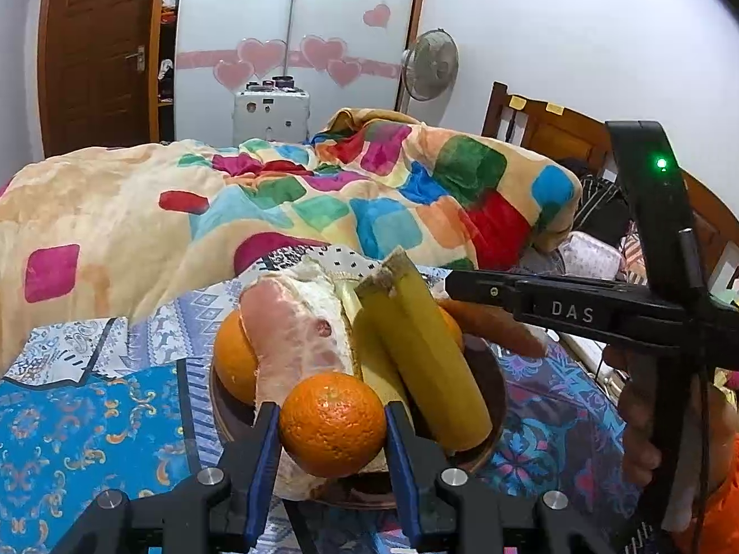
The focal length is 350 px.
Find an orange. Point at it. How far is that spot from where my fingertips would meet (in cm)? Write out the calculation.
Where the fingertips would meet: pixel (333, 414), depth ≈ 13.1 cm
Orange: pixel (331, 417), depth ≈ 10.2 cm
Forward = object depth - fingertip depth = 10.2 - 13.1 = -2.9 cm
Right of the fingertips ≈ -0.1 cm
Down from the fingertips ≈ -0.7 cm
Distance = √(forward² + right² + down²) = √((-2.9)² + (-0.1)² + (-0.7)²) = 3.0 cm
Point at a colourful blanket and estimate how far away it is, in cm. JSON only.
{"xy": [92, 232], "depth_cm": 38.7}
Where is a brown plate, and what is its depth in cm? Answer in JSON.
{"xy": [362, 490], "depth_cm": 15.6}
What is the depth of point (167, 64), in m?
1.277
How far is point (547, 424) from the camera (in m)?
0.212
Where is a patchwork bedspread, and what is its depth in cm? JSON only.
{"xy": [98, 404], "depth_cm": 18.8}
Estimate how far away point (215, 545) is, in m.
0.061
